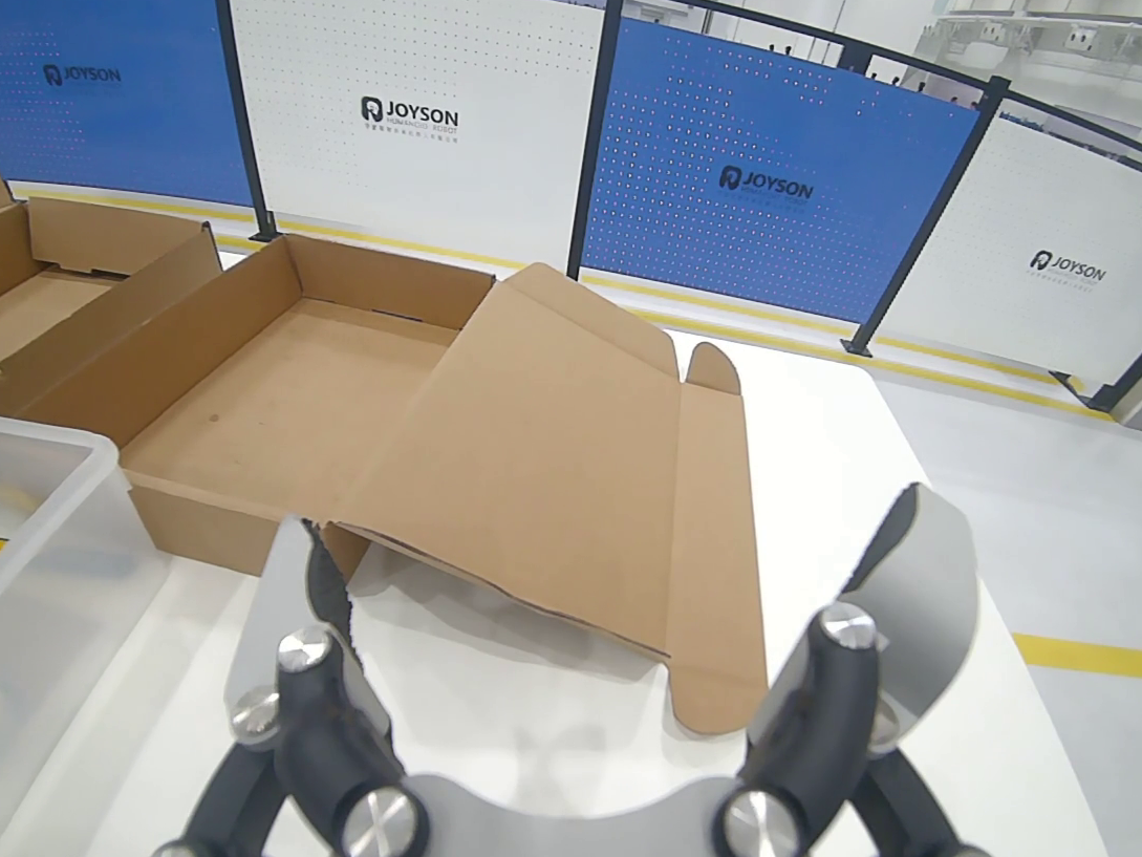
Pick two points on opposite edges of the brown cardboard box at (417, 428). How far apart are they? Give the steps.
True size ~ 48.2 cm
Edges: (132, 331), (754, 544)
Size in pixels = sqrt((754 - 132)**2 + (544 - 331)**2) = 657 px
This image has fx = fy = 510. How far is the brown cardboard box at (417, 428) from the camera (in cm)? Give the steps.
Depth = focal length * true size / size in pixels = 510 * 48.2 / 657 = 37.4 cm
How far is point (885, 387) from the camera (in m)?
2.228
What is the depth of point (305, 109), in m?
2.009
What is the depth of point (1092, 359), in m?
2.392
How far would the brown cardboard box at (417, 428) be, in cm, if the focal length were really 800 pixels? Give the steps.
Depth = focal length * true size / size in pixels = 800 * 48.2 / 657 = 58.7 cm
